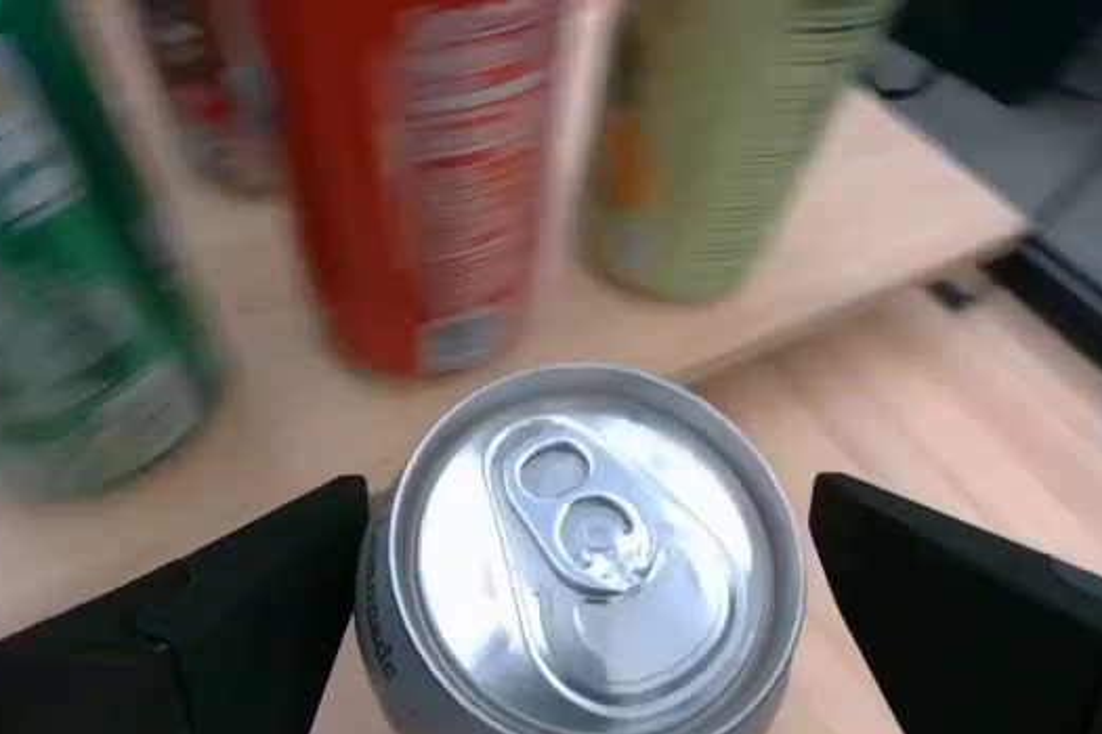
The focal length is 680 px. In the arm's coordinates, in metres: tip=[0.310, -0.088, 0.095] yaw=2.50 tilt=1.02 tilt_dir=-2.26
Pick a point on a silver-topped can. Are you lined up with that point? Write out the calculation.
Silver-topped can: pixel (582, 556)
Where the gripper would land, going straight down: (600, 498)
Offset right in the picture ≈ -0.005 m
Offset up in the picture ≈ -0.014 m
Picture right, in the arm's axes = (cos(yaw), sin(yaw)) = (cos(2.50), sin(2.50)) = (-0.801, 0.598)
Picture up, in the arm's axes = (-sin(yaw), cos(yaw)) = (-0.598, -0.801)
Move = offset right × picture right + offset up × picture up = -0.005 × (-0.801, 0.598) + (-0.014) × (-0.598, -0.801) = (0.012, 0.008) m
New position = tip + move = (0.310, -0.088) + (0.012, 0.008) = (0.322, -0.080) m
Distance to move = √(0.012² + 0.008²) = 0.014 m
Lined up (within 0.02 m)? 0.014 < 0.02, so yes
